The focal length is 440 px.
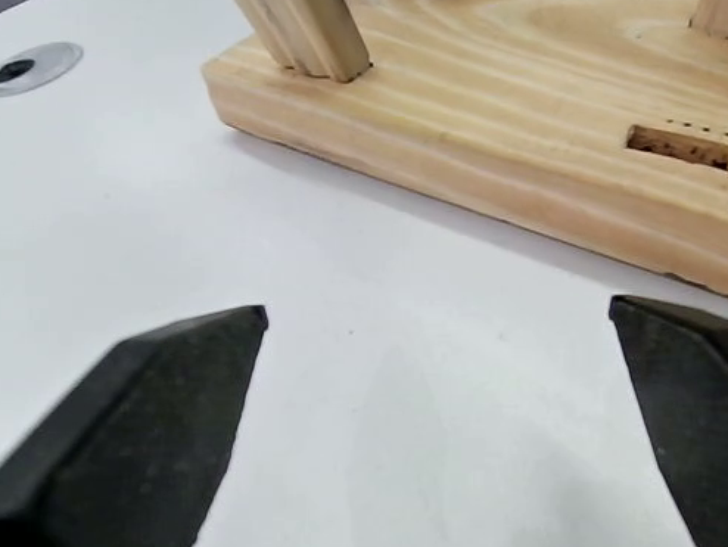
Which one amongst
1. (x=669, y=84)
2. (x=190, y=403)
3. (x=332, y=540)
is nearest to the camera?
(x=190, y=403)

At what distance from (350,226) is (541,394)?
102mm

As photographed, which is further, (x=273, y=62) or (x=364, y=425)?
(x=273, y=62)

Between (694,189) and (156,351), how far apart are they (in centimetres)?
15.2

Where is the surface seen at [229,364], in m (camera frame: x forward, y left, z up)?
(0.087, 0.025, -0.017)

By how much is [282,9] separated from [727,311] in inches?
7.73

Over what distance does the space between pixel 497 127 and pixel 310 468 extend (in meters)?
0.134

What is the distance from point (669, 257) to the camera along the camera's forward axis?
5.55 inches

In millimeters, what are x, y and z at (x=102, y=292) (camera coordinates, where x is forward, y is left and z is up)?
(188, 103, -8)

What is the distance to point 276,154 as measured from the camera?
0.756ft

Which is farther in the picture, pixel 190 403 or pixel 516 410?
pixel 516 410

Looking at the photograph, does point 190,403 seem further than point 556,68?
No

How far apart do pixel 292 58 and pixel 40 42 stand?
247mm

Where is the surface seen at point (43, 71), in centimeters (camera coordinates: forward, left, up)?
(31.6, 20.5, 12.9)

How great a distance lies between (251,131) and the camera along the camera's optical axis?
235mm

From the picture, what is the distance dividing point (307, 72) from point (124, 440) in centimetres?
18.6

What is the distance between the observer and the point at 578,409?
131 millimetres

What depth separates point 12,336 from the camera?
182 millimetres

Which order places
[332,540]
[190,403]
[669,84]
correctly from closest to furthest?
[190,403] < [332,540] < [669,84]

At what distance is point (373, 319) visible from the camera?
16.1 cm

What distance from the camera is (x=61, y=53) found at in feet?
1.080

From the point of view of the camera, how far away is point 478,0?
23.4 cm

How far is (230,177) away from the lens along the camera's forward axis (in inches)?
8.75
